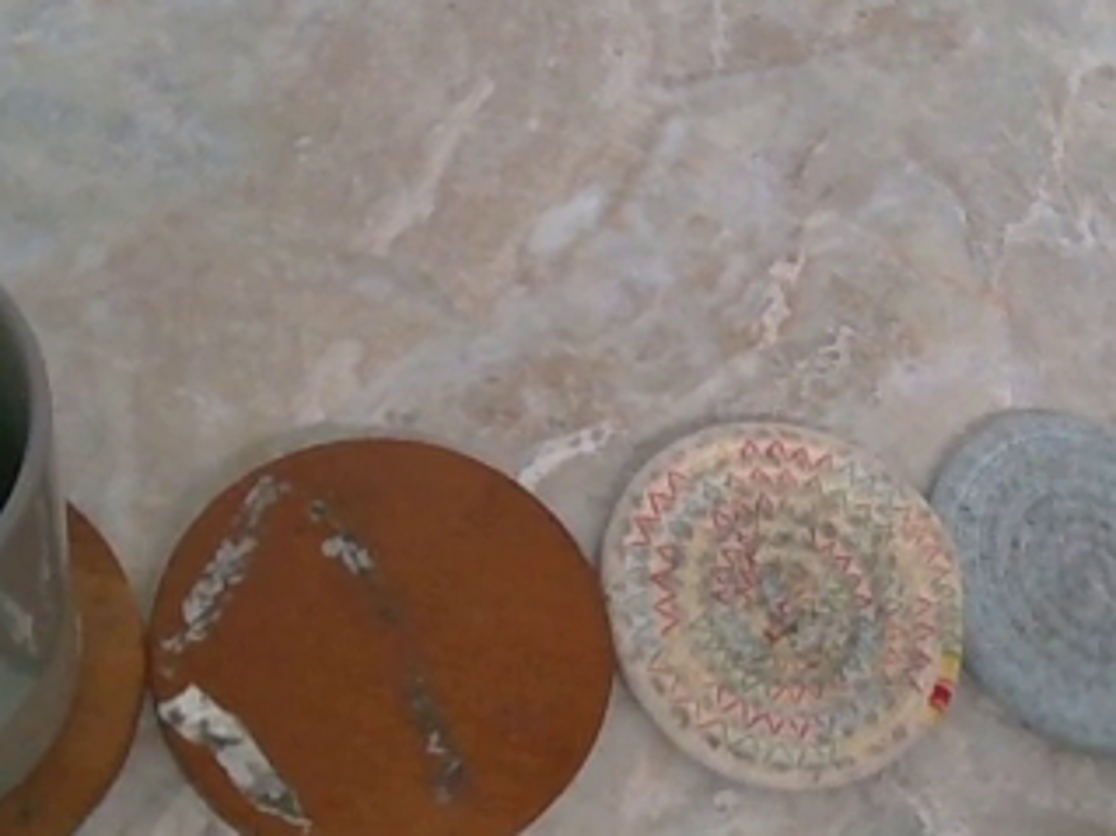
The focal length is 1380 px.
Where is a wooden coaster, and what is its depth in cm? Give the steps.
Location: (379, 624)
Opposite edges: (152, 657), (610, 657)
Apparent size = 610 − 152 = 458 px
Actual size ≈ 10.7 cm
Distance = focal length × actual size / apparent size = 1380 × 10.7 / 458 = 32.2 cm
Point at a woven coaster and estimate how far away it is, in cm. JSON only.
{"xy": [781, 582], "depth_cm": 37.8}
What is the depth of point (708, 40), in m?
0.47
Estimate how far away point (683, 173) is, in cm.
43.9
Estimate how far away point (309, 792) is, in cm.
30.8
